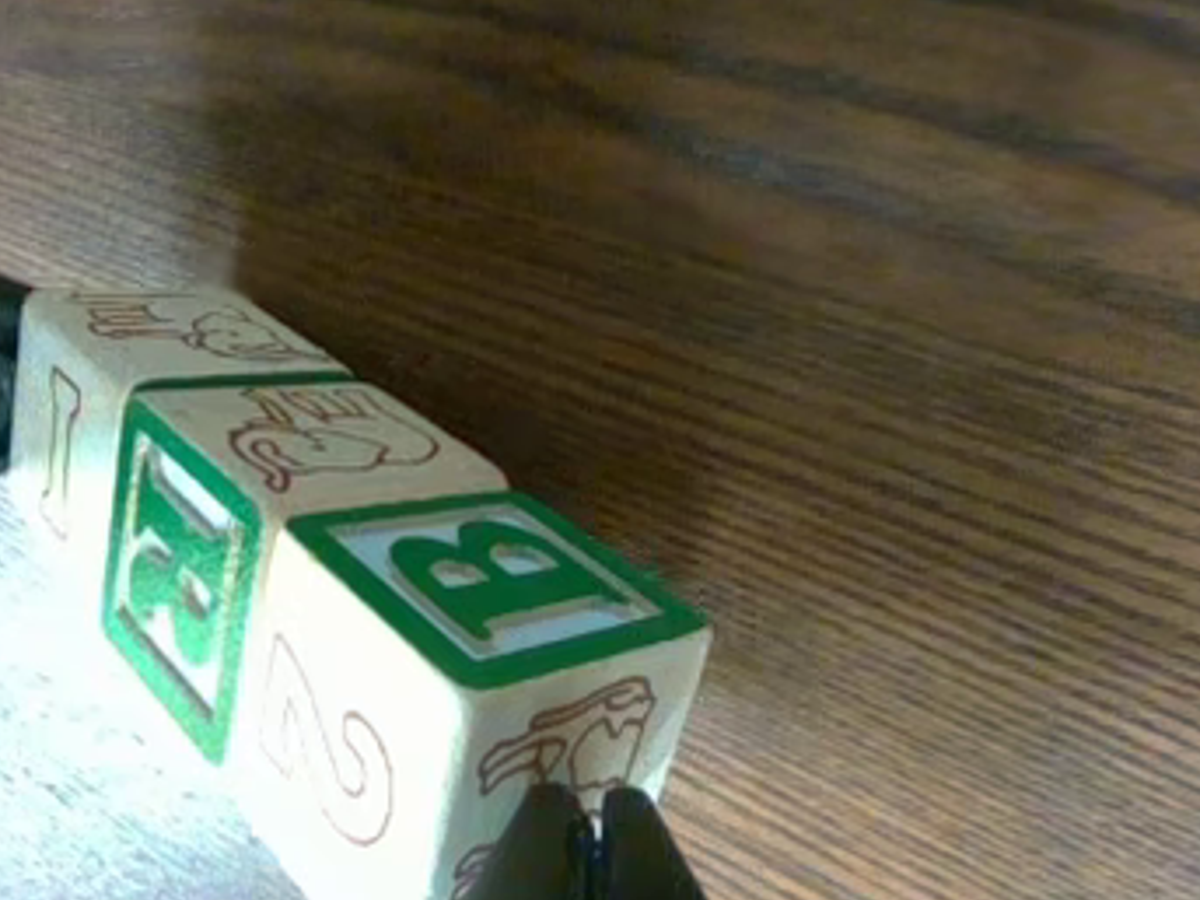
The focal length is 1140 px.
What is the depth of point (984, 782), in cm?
11.5
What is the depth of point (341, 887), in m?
0.099
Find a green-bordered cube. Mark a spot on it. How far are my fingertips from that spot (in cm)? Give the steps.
Where the fingertips would meet: pixel (575, 844), depth: about 9.5 cm
Green-bordered cube: pixel (474, 660), depth: about 9.0 cm
Forward = object depth - fingertip depth = 9.0 - 9.5 = -0.5 cm
Right of the fingertips: about -0.8 cm
Down from the fingertips: about -1.6 cm
Distance = sqrt(forward^2 + right^2 + down^2) = sqrt((-0.5)^2 + (-0.8)^2 + (-1.6)^2) = 1.9 cm
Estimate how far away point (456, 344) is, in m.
0.143
